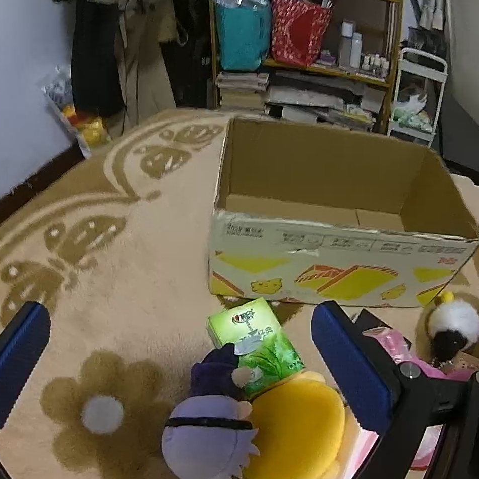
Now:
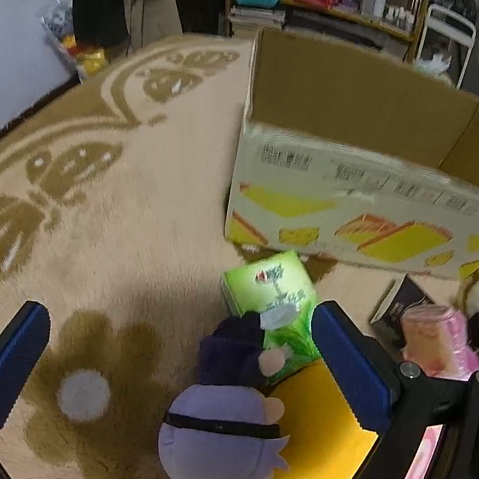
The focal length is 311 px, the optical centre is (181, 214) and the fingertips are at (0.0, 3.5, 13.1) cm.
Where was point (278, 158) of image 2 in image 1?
[239, 231]
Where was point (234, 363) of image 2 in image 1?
[215, 378]
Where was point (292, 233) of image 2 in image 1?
[262, 284]
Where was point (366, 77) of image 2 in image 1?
[322, 148]
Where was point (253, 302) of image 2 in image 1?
[230, 337]
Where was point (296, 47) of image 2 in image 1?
[261, 133]
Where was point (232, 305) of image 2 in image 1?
[215, 341]
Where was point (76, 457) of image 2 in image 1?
[96, 463]
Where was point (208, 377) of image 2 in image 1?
[196, 391]
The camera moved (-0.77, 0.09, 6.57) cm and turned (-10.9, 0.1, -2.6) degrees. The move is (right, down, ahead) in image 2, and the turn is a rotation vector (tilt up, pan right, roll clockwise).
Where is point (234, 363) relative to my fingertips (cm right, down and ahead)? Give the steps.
In image 1: (215, 378)
Lens distortion: too large to triangulate
Depth ≈ 13.8 cm
Right of the camera ≈ 2.6 cm
Down from the camera ≈ 7.3 cm
From the fingertips = (right, down, depth) - fingertips = (2.6, 7.3, 13.8) - (0.0, 3.5, 13.1) = (2.6, 3.8, 0.7) cm
Is that point where the fingertips would close? no
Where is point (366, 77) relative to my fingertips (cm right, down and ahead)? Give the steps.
In image 1: (322, 148)
Lens distortion: too large to triangulate
Depth ≈ 22.1 cm
Right of the camera ≈ 16.5 cm
Down from the camera ≈ -12.2 cm
From the fingertips = (right, down, depth) - fingertips = (16.5, -12.2, 22.1) - (0.0, 3.5, 13.1) = (16.5, -15.7, 9.0) cm
Is that point where the fingertips would close? no
